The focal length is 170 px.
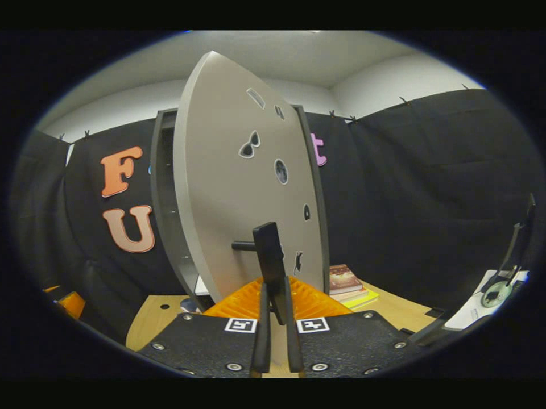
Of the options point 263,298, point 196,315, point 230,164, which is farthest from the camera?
point 230,164

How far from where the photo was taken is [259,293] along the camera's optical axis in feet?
0.35

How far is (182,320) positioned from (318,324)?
0.229ft

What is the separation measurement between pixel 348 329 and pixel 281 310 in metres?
0.09

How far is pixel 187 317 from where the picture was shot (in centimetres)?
6.2

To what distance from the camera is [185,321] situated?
57 mm

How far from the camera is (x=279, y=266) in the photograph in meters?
0.14

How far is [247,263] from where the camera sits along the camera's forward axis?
0.14 metres

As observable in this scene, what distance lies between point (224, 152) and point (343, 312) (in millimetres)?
159

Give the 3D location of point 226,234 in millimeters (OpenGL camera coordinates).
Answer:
(-36, -26, -128)

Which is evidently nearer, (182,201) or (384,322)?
(384,322)

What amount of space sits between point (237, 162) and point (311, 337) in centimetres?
15.3

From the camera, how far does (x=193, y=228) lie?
104 millimetres

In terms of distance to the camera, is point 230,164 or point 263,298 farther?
point 230,164

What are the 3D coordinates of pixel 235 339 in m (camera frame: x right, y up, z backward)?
(-0.017, -0.065, -0.048)

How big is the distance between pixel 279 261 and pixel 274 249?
0.01 m

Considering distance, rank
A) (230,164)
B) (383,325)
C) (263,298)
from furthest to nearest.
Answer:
(230,164) → (263,298) → (383,325)

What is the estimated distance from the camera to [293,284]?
0.12m

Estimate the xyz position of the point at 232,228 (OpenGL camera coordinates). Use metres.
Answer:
(-0.032, -0.021, -0.134)

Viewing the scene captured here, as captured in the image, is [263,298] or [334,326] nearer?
[334,326]

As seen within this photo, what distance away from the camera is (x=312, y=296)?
100 mm

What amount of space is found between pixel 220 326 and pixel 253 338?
1.9cm

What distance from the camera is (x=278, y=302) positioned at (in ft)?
0.42
